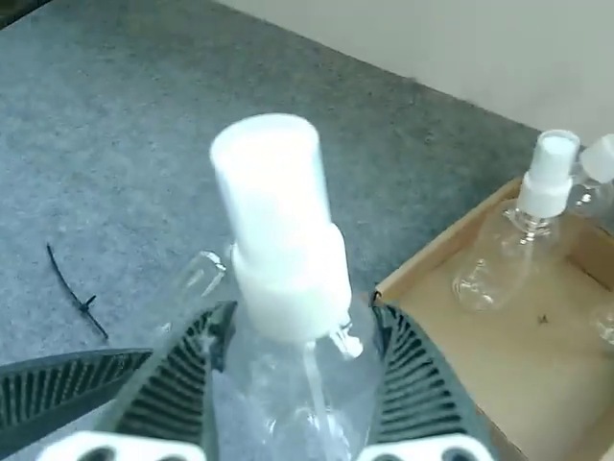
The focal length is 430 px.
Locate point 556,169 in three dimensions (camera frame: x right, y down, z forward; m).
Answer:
(0.113, -0.029, 0.204)

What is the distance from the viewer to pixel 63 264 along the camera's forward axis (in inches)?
13.52

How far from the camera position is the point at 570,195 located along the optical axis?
259mm

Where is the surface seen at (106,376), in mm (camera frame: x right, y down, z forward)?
(-73, 50, 151)

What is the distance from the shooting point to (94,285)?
332 millimetres

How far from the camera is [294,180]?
0.072 m

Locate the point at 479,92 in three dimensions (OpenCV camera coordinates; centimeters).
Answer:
(15.6, -13.3, 41.8)

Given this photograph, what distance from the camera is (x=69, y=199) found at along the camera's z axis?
1.243ft

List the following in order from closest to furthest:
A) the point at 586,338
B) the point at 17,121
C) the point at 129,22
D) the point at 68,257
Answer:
the point at 586,338 → the point at 68,257 → the point at 17,121 → the point at 129,22

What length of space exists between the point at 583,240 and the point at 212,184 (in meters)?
0.296

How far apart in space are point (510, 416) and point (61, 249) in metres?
0.352

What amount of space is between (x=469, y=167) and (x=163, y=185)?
0.271 metres

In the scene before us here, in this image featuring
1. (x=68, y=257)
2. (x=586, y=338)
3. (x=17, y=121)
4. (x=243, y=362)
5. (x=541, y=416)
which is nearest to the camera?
(x=243, y=362)

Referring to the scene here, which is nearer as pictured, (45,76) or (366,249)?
(366,249)

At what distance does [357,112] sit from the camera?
42.6 cm

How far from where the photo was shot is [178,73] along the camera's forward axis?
18.41 inches

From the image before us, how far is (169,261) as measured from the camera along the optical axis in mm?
341

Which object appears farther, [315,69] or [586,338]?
[315,69]

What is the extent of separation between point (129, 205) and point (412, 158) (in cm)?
25.2

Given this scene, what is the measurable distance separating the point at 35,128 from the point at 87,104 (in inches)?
2.13

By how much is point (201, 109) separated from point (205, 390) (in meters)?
0.388

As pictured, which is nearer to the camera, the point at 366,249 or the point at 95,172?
the point at 366,249

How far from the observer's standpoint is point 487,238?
0.867 feet
